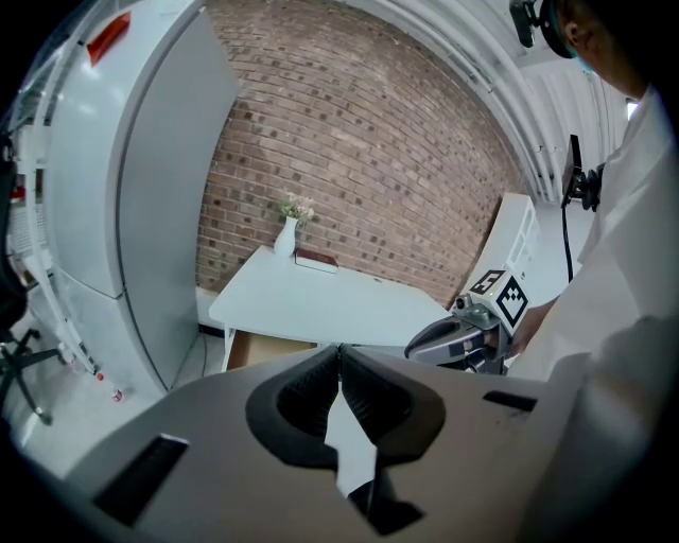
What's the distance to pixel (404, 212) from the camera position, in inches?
Around 39.7 in.
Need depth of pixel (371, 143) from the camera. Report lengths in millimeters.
I'd say 780 mm.
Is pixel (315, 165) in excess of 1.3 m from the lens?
No.
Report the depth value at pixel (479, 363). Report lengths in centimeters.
It's about 17.7 cm away.
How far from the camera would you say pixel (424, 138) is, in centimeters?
81.8 cm.
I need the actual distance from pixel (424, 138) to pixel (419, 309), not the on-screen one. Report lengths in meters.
I get 1.122 m.
